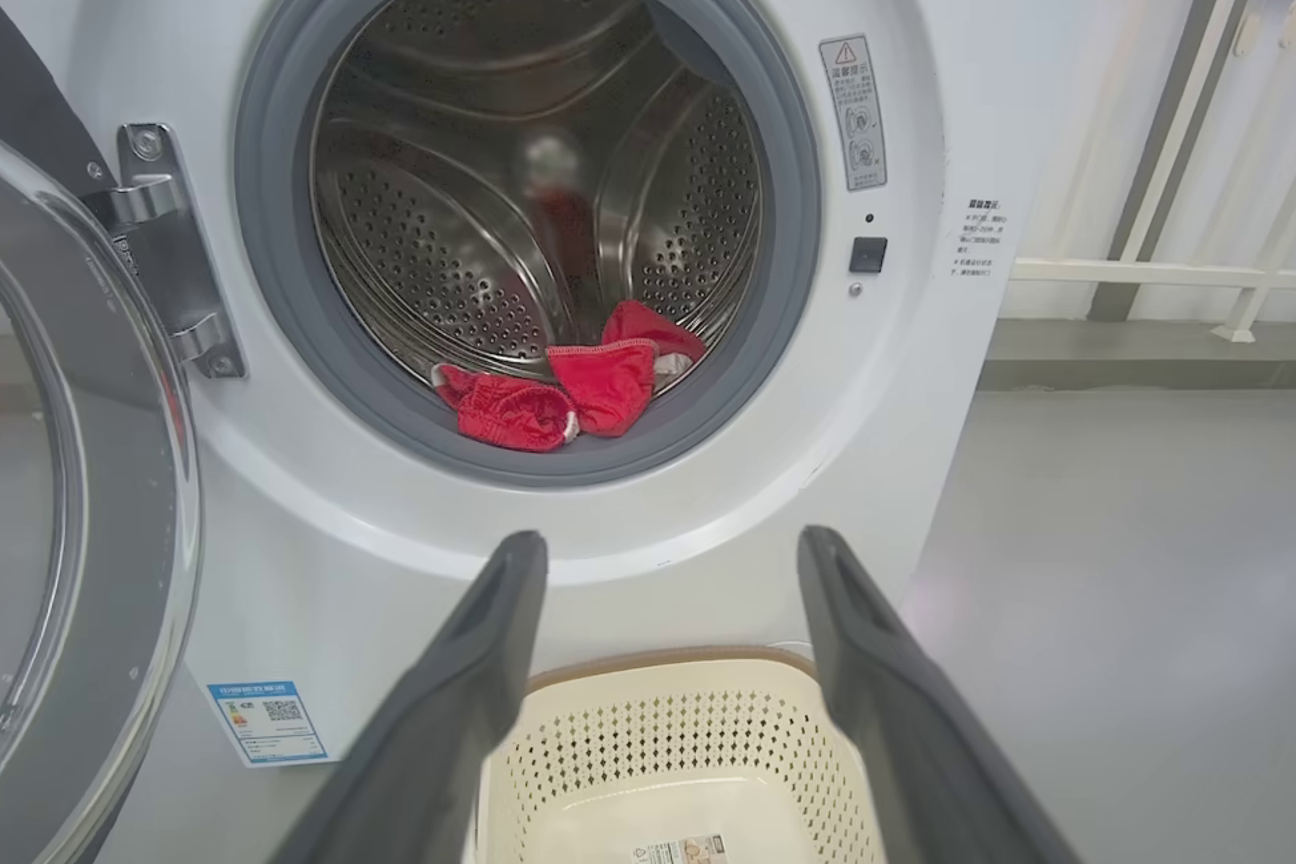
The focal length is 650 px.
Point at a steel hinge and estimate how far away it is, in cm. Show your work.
Position in the image: (147, 215)
Edges: (118, 135), (188, 360)
Size in pixels = sqrt((188 - 118)**2 + (360 - 135)**2) = 236 px
Physical size ~ 11.5 cm
Distance = focal length * physical size / size in pixels = 650 * 11.5 / 236 = 31.7 cm
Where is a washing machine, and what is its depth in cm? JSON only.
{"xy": [218, 199], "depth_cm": 33.8}
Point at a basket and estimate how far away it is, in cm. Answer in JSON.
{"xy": [673, 807], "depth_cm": 56.0}
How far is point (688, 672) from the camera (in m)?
0.547
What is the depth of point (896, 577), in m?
0.543
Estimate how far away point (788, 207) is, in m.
0.386
